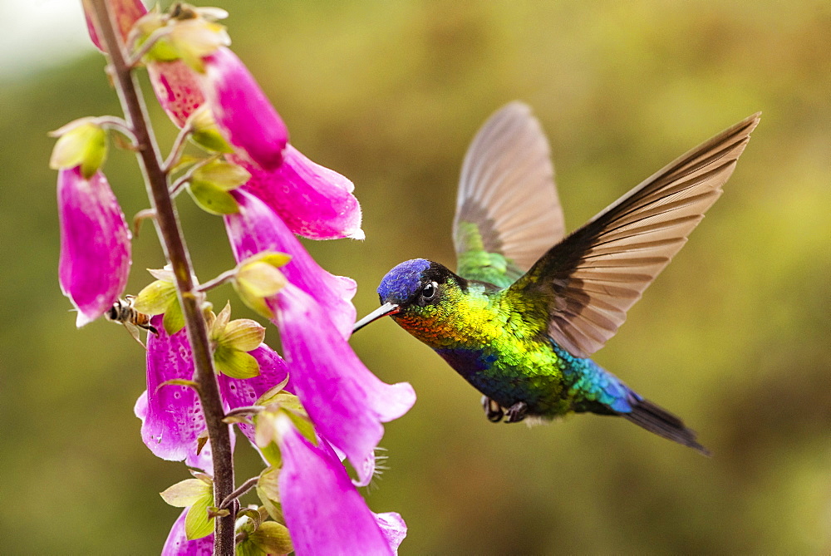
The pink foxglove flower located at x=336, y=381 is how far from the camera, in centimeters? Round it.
28 cm from the camera.

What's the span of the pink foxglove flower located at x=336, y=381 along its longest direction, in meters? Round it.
0.05 m, roughly.

